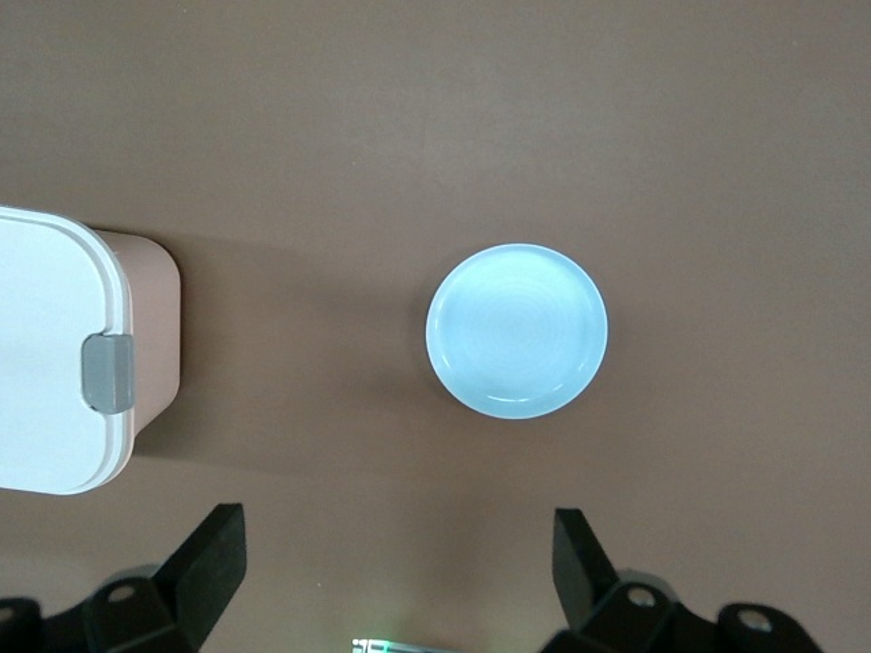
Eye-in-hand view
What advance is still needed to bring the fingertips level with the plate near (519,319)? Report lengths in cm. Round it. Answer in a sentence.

To be level with the plate near (519,319), the gripper must still advance 38 centimetres.

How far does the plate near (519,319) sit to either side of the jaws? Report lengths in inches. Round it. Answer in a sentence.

Laterally, the plate near (519,319) lies away from the gripper tips by 4 inches right.

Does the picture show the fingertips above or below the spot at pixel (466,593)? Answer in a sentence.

The fingertips appear above the spot at pixel (466,593) in the picture.

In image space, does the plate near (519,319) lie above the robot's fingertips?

Yes.

